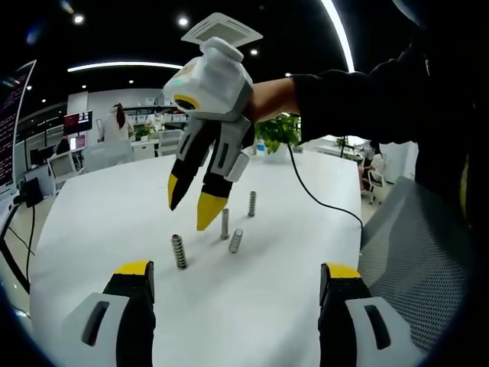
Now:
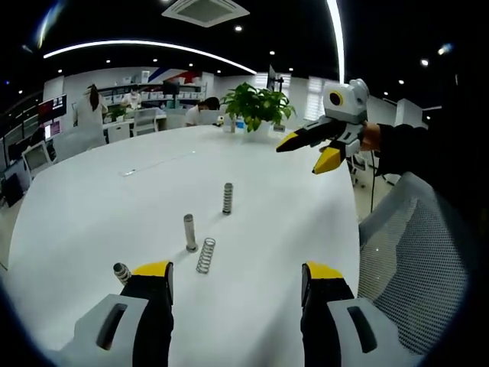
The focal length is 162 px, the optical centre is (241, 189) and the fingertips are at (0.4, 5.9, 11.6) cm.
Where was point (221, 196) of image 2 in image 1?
[247, 202]
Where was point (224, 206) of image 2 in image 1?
[249, 209]
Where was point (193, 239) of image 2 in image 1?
[226, 229]
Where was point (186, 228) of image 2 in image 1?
[223, 219]
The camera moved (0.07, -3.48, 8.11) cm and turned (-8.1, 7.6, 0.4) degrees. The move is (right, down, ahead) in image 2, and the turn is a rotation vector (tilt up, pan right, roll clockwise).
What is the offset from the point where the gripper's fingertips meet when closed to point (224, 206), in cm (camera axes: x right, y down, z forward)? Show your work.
In image 1: (249, 209)
Lens distortion: small
Without the rotation = (249, 209) rotated by (8.1, -7.6, -0.4) degrees = (228, 186)
Shift in y = 186 - 206 = -20 px
Pixels from centre = 186 - 189 = -3 px
Depth = (focal length * move down - pixels from centre * move ahead) / shift = (162 * (-3.48) - (-3) * 8.11) / (-20) = (-563.76 - (-24.33)) / (-20) = -539.43 / (-20) = 27.0 cm
Right of the camera = (x - centre x) * depth / focal length = (224 - 241) * 27.0 / 162 = -2.8 cm
Down from the camera = (y - centre y) * depth / focal length = (206 - 189) * 27.0 / 162 = 2.8 cm
From the fingertips = (right, down, depth) - fingertips = (-2.8, 2.8, 27.0) - (0.4, 5.9, 11.6) = (-3.2, -3.1, 15.4) cm
Between the fingers? no
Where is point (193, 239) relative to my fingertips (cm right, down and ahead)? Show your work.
In image 1: (226, 229)
Lens distortion: too large to triangulate
Estimated depth ≈ 19.6 cm
Right of the camera ≈ -6.1 cm
Down from the camera ≈ 6.4 cm
From the fingertips = (right, down, depth) - fingertips = (-6.1, 6.4, 19.6) - (0.4, 5.9, 11.6) = (-6.5, 0.5, 8.0) cm
Between the fingers? no
